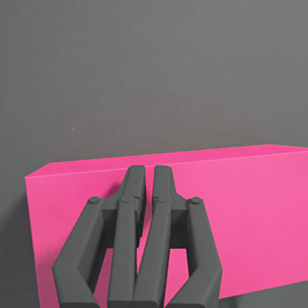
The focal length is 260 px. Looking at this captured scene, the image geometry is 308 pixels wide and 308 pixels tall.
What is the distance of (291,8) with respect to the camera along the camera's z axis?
0.25 meters

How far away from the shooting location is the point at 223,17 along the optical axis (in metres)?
0.24

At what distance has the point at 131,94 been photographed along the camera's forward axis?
23.0 cm

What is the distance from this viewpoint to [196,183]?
0.572ft

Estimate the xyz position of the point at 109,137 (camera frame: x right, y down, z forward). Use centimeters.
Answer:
(-4.0, -1.5, 23.0)

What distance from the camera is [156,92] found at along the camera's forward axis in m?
0.23

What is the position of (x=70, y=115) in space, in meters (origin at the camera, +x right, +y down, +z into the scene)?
(-0.072, -0.033, 0.223)

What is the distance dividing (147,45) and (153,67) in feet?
0.07

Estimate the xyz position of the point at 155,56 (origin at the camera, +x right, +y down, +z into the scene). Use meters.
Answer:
(0.001, -0.087, 0.231)

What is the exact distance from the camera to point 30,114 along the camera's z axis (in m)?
0.22

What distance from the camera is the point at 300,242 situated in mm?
193

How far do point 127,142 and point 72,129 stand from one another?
49 mm

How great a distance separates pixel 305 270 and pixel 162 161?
14.2 centimetres

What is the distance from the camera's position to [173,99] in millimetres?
237

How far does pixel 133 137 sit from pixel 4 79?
0.374 feet

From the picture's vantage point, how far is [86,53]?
8.68 inches
